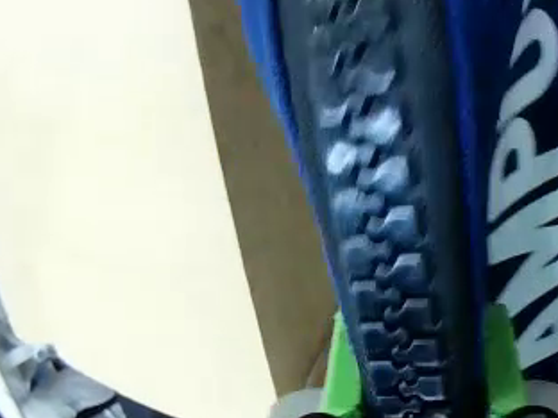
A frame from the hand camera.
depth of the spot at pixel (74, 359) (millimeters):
338
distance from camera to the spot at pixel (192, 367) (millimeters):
278
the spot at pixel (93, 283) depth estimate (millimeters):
296
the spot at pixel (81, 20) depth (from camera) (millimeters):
231
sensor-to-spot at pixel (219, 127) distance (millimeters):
217
